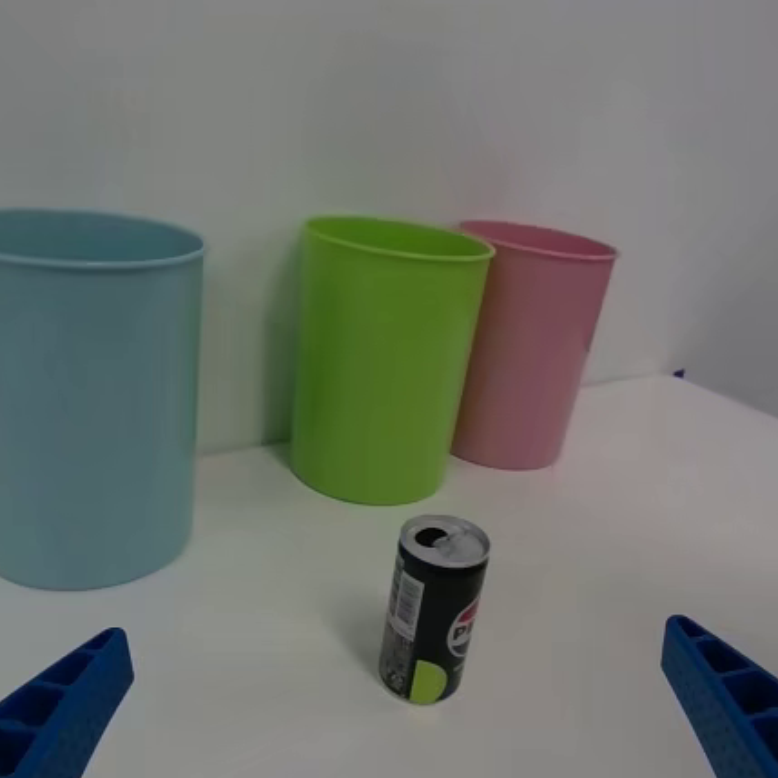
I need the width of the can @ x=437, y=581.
50 mm.
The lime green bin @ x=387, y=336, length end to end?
262 mm.
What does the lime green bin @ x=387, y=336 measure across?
141 mm.
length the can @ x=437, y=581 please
114 mm.
